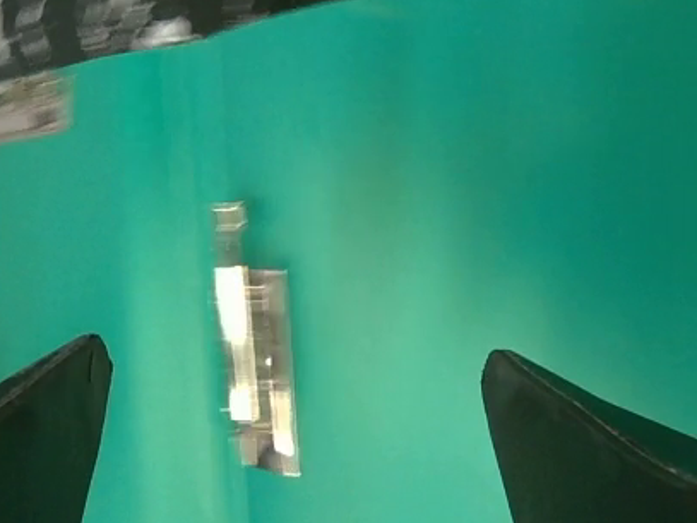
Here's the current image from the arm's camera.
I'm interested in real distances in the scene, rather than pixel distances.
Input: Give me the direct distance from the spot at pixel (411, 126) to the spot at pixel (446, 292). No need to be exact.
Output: Approx. 7cm.
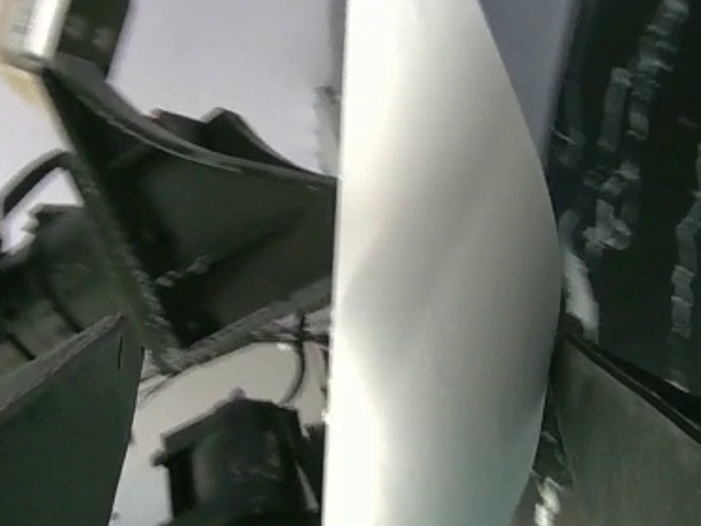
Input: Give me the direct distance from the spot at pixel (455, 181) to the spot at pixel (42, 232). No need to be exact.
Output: Approx. 20cm.
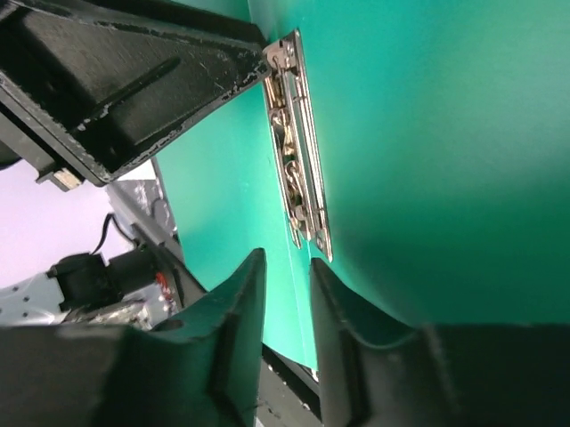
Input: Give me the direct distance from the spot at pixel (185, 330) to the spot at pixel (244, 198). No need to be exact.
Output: Approx. 17cm.
